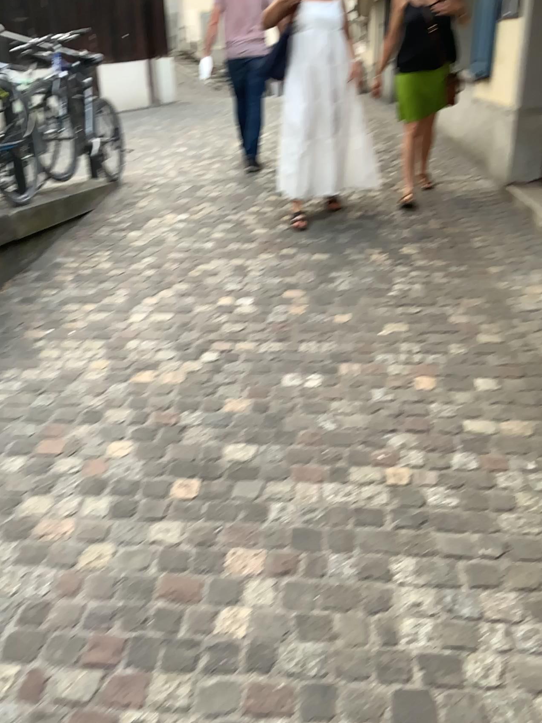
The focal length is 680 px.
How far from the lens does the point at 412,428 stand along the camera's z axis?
7.91 ft

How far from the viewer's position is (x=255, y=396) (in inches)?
104

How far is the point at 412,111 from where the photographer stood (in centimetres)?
472

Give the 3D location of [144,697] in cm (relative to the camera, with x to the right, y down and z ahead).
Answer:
(-28, 75, 152)

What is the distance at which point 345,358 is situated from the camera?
2874 mm

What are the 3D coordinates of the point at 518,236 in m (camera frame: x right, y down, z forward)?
(1.51, -0.76, 4.19)

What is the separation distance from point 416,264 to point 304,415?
5.42 feet

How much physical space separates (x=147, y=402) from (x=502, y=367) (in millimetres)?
1423

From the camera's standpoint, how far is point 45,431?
2465 millimetres

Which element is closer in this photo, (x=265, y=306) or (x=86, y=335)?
(x=86, y=335)

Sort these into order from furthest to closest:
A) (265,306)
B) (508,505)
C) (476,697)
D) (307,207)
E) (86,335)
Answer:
1. (307,207)
2. (265,306)
3. (86,335)
4. (508,505)
5. (476,697)

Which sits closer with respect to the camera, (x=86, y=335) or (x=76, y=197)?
(x=86, y=335)

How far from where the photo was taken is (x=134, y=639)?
166cm

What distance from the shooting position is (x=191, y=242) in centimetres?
431

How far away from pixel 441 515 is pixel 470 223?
2.87 m

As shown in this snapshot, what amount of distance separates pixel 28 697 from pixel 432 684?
0.90m

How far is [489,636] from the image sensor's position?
1643 millimetres

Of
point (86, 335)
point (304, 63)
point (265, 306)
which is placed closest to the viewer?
point (86, 335)

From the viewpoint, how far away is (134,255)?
13.6 ft

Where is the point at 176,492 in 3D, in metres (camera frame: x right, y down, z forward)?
(-0.30, 0.41, 2.15)

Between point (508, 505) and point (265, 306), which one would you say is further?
point (265, 306)

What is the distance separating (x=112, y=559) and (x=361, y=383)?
1216 millimetres

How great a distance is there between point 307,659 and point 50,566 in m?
0.75
